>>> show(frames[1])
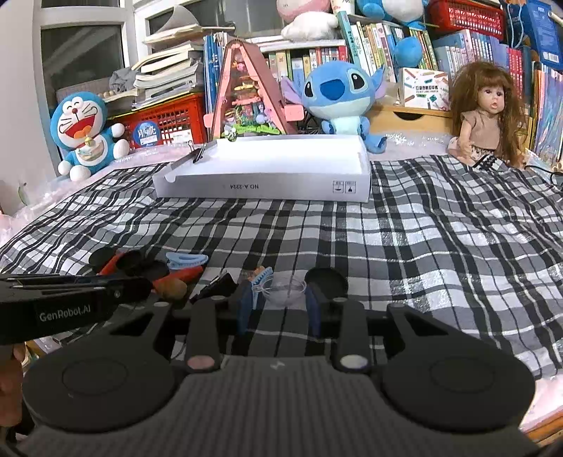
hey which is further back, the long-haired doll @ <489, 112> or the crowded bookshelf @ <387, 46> crowded bookshelf
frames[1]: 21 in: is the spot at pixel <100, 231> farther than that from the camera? no
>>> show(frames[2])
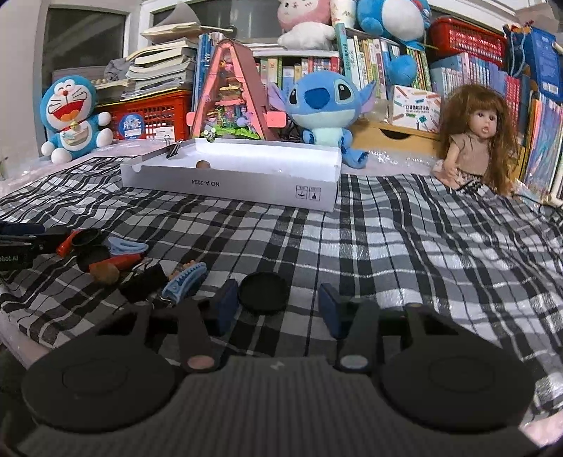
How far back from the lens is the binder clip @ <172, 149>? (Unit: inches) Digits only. 17.0
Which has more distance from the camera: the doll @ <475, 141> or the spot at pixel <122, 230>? doll @ <475, 141>
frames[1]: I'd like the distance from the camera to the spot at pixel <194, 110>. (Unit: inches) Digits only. 22.9
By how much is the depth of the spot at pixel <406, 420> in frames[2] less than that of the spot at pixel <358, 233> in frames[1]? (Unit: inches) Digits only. 8.3
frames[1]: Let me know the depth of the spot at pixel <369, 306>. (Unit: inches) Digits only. 6.8
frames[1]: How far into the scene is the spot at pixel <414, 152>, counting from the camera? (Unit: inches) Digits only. 17.7
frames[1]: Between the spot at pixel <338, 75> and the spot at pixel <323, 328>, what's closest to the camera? spot at pixel <323, 328>
